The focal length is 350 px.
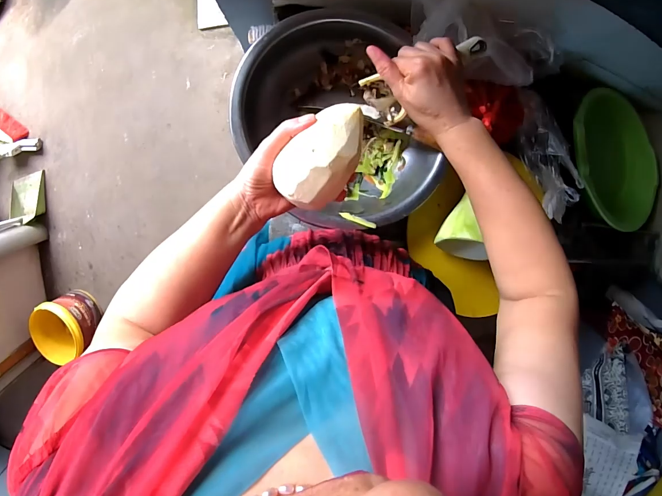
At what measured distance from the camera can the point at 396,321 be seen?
26.0 cm

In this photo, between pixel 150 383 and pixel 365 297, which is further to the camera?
pixel 365 297

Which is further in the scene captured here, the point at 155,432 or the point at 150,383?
the point at 150,383

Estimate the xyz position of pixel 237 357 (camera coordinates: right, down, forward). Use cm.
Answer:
(-6.2, 7.4, 22.3)

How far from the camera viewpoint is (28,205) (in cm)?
130.5

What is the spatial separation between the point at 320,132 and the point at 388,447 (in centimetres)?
27.1

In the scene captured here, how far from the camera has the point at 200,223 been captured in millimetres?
357

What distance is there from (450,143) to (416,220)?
35.5 cm

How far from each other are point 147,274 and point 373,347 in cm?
24.8

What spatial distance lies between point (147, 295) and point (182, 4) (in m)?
1.527

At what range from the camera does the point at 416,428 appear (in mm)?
198

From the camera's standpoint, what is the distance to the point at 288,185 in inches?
13.24

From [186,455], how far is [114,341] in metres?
0.196

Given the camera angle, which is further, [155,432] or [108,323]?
[108,323]

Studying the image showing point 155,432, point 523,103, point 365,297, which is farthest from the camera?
point 523,103

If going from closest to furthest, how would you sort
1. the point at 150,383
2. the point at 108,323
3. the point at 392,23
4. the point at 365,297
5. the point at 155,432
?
1. the point at 155,432
2. the point at 150,383
3. the point at 365,297
4. the point at 108,323
5. the point at 392,23

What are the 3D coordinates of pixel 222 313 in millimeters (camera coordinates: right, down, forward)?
(-83, 51, 261)

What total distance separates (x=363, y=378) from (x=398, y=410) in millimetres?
33

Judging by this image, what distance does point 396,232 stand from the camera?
69.4 cm

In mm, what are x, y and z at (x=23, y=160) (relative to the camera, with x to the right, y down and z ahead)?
(-1600, -489, 1298)

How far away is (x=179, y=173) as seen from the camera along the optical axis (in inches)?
55.56

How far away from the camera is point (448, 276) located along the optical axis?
0.697 metres

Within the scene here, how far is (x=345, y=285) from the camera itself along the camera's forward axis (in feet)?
0.973
